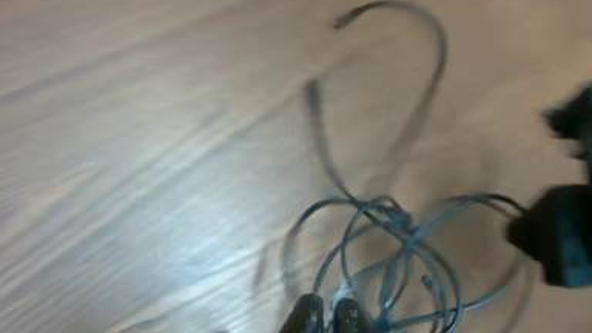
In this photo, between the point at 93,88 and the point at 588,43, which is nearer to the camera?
the point at 93,88

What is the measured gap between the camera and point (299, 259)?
1.485 feet

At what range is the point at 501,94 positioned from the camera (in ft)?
1.853

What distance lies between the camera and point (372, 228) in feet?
1.568

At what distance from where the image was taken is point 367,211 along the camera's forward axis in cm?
48.2

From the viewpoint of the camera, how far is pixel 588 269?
309 mm

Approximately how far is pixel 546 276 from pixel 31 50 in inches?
17.52

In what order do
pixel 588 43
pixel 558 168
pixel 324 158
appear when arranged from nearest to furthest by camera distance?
pixel 324 158
pixel 558 168
pixel 588 43

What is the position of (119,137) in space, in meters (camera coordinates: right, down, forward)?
(-0.150, -0.025, 0.441)

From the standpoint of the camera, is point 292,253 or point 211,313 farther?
point 292,253

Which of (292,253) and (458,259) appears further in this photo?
(458,259)

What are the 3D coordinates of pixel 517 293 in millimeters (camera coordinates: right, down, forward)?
(227, 130, 501)

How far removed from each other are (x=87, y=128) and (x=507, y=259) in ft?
1.387

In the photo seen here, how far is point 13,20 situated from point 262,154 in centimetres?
24.4

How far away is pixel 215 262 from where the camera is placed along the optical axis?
434 millimetres

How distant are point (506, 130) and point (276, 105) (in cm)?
26.7

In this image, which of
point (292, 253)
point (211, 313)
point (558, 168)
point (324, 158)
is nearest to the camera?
point (211, 313)

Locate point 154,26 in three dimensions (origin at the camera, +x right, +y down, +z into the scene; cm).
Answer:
(-13.2, -13.2, 47.7)

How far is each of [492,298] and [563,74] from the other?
0.997 ft

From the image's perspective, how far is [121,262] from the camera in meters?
0.415

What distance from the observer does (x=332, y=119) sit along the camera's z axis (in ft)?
1.635

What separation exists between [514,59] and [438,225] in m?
0.242

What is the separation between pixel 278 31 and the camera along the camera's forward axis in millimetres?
510
